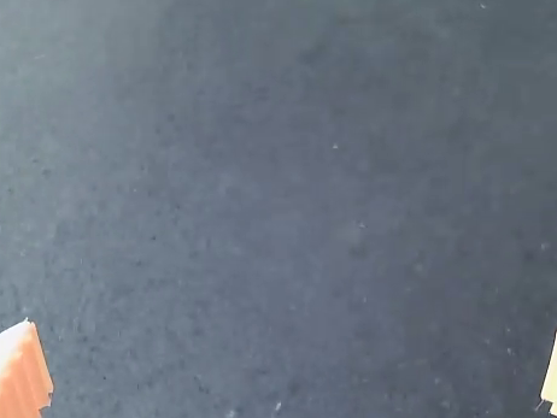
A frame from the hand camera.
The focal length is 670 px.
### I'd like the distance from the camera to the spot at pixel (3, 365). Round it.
The camera is 11 cm from the spot at pixel (3, 365).

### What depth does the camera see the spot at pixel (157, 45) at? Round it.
47 cm.

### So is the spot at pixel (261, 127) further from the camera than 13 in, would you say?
yes

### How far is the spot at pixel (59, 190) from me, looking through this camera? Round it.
44 cm, roughly.

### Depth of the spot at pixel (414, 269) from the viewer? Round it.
It's about 34 cm away.

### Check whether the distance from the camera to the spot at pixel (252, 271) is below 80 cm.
yes

